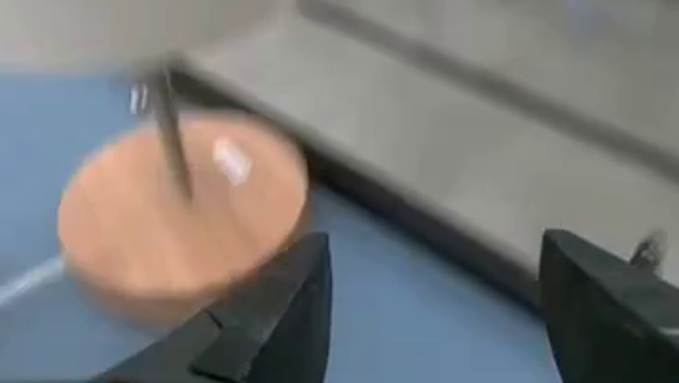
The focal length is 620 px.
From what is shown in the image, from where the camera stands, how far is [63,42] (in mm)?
208

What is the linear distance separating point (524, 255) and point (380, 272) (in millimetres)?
85

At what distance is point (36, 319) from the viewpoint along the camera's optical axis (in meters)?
0.34

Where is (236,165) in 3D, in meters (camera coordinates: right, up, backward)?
(-0.062, 0.016, -0.379)

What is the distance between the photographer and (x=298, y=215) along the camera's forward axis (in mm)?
353

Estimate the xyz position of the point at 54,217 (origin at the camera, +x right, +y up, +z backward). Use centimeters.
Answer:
(-17.7, -1.6, -39.6)

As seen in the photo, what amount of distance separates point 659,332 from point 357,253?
1.017ft

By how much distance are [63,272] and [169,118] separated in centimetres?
11.8

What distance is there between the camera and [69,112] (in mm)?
468

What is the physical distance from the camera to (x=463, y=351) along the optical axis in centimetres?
32.8

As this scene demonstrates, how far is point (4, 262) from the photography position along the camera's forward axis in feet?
1.22

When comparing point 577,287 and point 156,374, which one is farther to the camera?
point 577,287

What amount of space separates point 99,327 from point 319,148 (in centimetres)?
17.3

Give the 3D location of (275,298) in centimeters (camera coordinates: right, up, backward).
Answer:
(-0.8, -1.4, -8.0)

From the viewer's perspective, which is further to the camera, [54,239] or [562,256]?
[54,239]

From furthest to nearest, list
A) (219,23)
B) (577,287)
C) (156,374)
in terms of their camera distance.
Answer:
(219,23)
(577,287)
(156,374)

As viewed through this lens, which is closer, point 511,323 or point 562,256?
point 562,256

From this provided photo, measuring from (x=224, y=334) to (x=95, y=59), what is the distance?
0.560 feet

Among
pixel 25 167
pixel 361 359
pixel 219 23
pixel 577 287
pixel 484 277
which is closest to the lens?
pixel 577 287

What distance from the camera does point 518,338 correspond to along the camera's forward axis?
333 mm

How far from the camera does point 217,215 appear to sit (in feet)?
1.16

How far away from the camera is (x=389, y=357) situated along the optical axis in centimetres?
32.6
